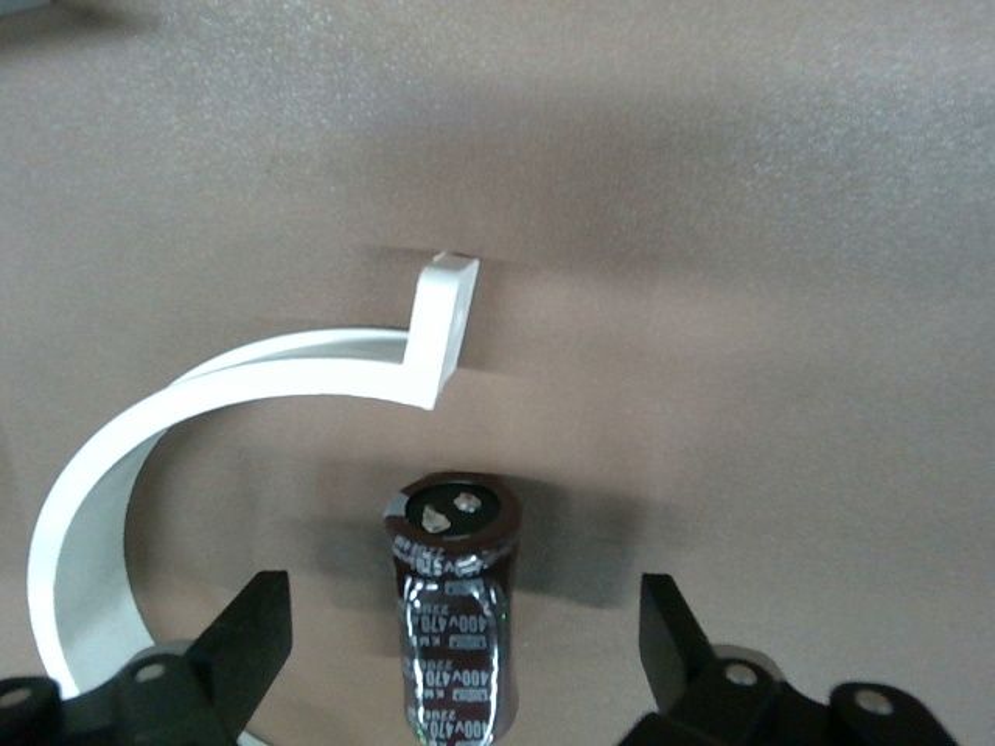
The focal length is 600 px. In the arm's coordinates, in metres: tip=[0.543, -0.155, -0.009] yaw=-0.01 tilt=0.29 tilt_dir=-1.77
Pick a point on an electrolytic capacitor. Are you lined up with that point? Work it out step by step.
Electrolytic capacitor: pixel (454, 608)
Spot straight below the gripper: (464, 607)
Error right in the image ≈ 0.003 m
Error up in the image ≈ 0.027 m
Image right, in the arm's axes = (cos(yaw), sin(yaw)) = (cos(-0.01), sin(-0.01)) = (1.000, -0.010)
Image up, in the arm's axes = (-sin(yaw), cos(yaw)) = (0.010, 1.000)
Move = error right × image right + error up × image up = 0.003 × (1.000, -0.010) + 0.027 × (0.010, 1.000) = (0.003, 0.027) m
Target = tip + move = (0.543, -0.155) + (0.003, 0.027) = (0.546, -0.128) m
Length of the move = √(0.003² + 0.027²) = 0.027 m
Lined up (within 0.02 m)? 0.027 ≥ 0.02, so no
